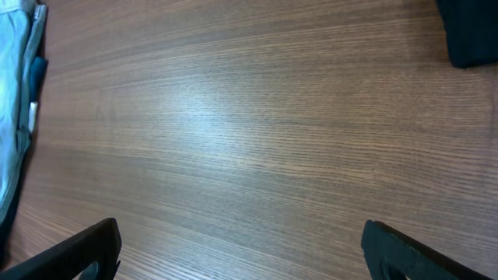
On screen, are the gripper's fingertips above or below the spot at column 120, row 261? Above.
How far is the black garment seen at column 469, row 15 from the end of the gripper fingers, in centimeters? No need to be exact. 22 centimeters.
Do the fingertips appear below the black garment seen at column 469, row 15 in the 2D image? Yes.
